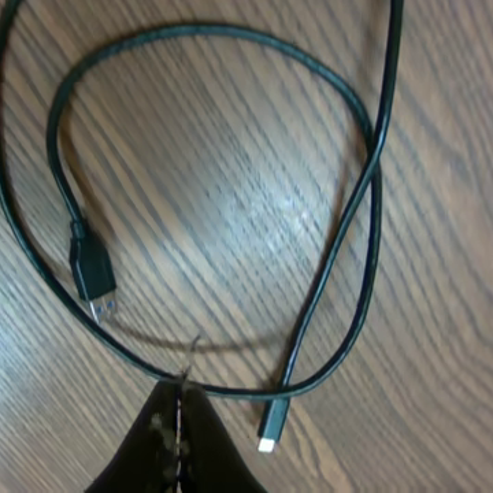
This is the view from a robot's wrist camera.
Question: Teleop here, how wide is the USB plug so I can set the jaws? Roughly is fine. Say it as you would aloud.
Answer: Eighteen millimetres.

